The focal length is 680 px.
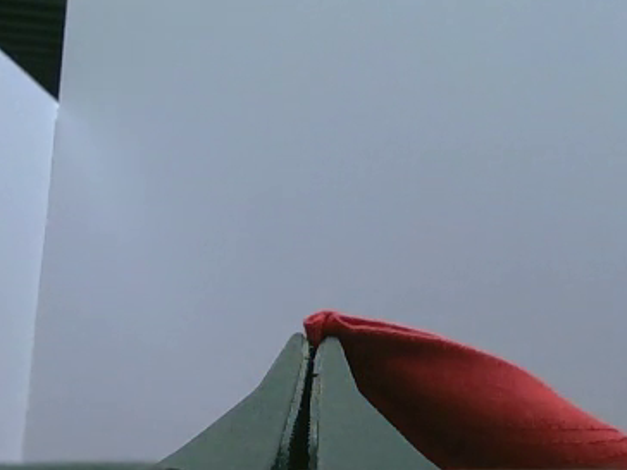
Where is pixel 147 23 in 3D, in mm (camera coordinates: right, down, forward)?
(-188, -240, 786)

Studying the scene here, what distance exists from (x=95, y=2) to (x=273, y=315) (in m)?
0.408

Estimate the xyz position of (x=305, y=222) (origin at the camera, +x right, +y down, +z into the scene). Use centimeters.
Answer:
(-0.8, -1.3, 78.4)

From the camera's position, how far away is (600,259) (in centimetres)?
79.8

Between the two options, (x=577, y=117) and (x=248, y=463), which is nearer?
(x=248, y=463)

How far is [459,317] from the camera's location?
786 mm

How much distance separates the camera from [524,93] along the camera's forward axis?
0.799 metres

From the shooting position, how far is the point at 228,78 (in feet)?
2.583

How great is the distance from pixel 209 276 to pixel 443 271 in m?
0.272

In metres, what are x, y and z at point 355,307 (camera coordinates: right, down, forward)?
(0.049, 0.085, 0.781)

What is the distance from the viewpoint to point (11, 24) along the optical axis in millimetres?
2719

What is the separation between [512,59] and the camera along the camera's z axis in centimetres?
79.8

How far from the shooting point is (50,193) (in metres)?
0.777

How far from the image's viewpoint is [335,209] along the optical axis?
0.786 meters

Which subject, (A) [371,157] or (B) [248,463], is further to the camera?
(A) [371,157]

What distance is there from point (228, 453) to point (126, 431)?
73.2cm

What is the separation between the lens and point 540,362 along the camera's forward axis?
786 millimetres

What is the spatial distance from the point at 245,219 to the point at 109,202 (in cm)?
15.4

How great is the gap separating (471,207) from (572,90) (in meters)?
0.188

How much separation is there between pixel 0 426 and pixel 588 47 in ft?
2.613

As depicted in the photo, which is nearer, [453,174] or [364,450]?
[364,450]
